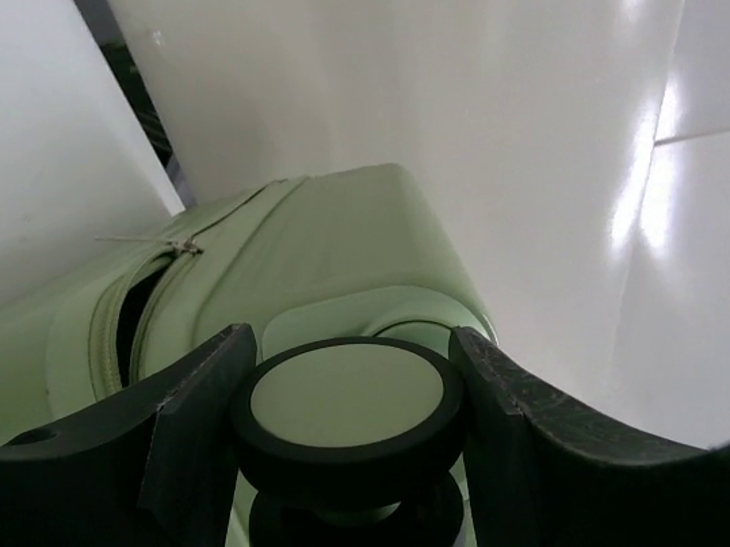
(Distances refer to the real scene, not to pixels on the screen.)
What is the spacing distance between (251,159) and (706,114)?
0.555 meters

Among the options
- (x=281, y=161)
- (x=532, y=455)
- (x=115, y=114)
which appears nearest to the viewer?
(x=532, y=455)

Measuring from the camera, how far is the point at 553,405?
0.088m

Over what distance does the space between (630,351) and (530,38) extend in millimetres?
616

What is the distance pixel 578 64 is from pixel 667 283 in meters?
0.434

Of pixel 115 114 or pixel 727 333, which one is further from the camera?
pixel 727 333

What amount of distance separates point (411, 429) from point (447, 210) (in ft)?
1.899

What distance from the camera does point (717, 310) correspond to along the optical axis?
876mm

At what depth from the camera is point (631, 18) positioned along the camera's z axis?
0.538 m

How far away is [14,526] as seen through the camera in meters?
0.053

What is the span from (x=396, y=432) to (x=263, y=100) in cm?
51.3

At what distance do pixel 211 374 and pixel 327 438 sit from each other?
2.7cm

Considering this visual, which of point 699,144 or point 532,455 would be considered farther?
point 699,144

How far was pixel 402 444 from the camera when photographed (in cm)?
10.3

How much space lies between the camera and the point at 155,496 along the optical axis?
0.078 meters

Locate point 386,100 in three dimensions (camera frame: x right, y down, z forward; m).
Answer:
(0.023, -0.183, 0.564)

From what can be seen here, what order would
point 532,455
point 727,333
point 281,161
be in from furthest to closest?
point 727,333
point 281,161
point 532,455

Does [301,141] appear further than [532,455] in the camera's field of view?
Yes

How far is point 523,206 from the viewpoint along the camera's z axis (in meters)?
0.677

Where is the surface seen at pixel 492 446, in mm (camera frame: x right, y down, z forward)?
(23, 31, 95)

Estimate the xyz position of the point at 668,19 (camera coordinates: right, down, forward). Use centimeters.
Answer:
(31.7, -26.5, 54.5)

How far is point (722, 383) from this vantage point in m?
1.017

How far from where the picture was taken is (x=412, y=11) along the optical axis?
507 millimetres
